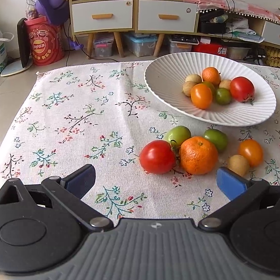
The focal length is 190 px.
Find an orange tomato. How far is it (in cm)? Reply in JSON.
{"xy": [202, 95], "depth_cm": 24.7}
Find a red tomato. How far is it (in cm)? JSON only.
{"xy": [242, 88], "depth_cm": 25.2}
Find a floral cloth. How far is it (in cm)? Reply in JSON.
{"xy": [80, 112], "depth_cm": 26.2}
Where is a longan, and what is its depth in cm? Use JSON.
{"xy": [238, 165], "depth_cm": 18.3}
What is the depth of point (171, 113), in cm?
26.7
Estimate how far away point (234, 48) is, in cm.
118.2
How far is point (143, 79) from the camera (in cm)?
33.3
